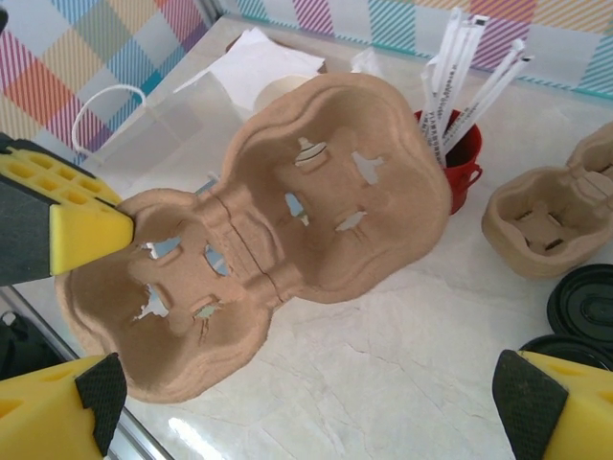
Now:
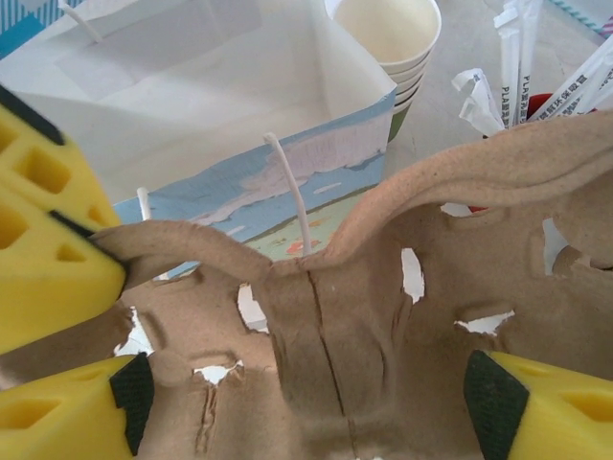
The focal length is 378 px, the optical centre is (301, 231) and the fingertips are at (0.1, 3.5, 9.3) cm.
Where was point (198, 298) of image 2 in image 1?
[184, 263]
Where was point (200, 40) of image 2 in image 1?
[166, 146]
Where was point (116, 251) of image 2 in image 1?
[126, 211]
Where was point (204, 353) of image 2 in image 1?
[196, 300]
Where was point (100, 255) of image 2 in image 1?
[119, 213]
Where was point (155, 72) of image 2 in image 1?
[142, 175]
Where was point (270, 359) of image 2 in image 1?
[238, 293]
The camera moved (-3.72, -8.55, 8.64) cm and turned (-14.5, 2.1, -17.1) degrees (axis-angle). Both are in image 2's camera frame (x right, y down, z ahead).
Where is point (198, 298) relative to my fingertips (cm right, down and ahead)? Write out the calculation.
Match in image 1: (184, 263)
Lens distortion: small
With the camera's turn undone = (184, 263) rotated by (14.5, -2.1, 17.1) degrees = (176, 128)
Parallax in y = 128 − 298 = -170 px
Pixels from centre = 128 − 231 = -103 px
Depth = (focal length × move down − pixels from centre × move ahead) ÷ parallax = (378 × (-8.55) − (-103) × 8.64) ÷ (-170) = (-3231.9 − (-889.92)) ÷ (-170) = -2341.98 ÷ (-170) = 13.8 cm
Right of the camera = (x − centre x) × depth ÷ focal length = (198 − 301) × 13.8 ÷ 378 = -3.8 cm
Down from the camera = (y − centre y) × depth ÷ focal length = (298 − 231) × 13.8 ÷ 378 = 2.4 cm
From the fingertips = (right, down, depth) − fingertips = (-3.8, 2.4, 13.8) − (0.1, 3.5, 9.3) = (-3.9, -1.1, 4.5) cm
Between the fingers? no
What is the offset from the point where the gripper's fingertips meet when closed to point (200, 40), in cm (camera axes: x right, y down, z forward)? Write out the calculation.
Match in image 1: (166, 146)
Lens distortion: small
With the camera's turn undone = (166, 146) rotated by (14.5, -2.1, 17.1) degrees = (185, -8)
Parallax in y = -8 − 40 = -48 px
Pixels from centre = -8 − 231 = -239 px
Depth = (focal length × move down − pixels from centre × move ahead) ÷ parallax = (378 × (-8.55) − (-239) × 8.64) ÷ (-48) = (-3231.9 − (-2064.96)) ÷ (-48) = -1166.94 ÷ (-48) = 24.3 cm
Right of the camera = (x − centre x) × depth ÷ focal length = (200 − 301) × 24.3 ÷ 378 = -6.5 cm
Down from the camera = (y − centre y) × depth ÷ focal length = (40 − 231) × 24.3 ÷ 378 = -12.3 cm
From the fingertips = (right, down, depth) − fingertips = (-6.5, -12.3, 24.3) − (0.1, 3.5, 9.3) = (-6.6, -15.8, 15.0) cm
Between the fingers? no
